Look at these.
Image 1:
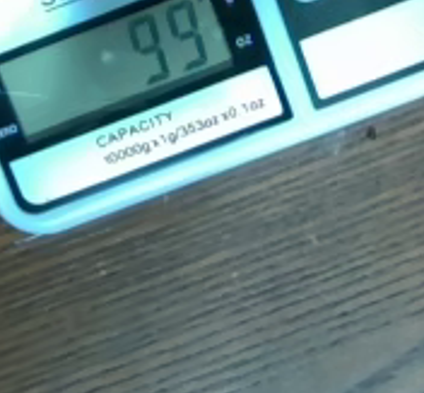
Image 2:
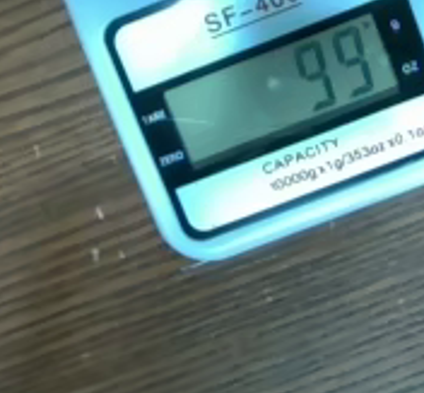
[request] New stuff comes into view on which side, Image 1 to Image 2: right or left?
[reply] Left.
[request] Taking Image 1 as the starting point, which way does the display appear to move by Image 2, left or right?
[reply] Right.
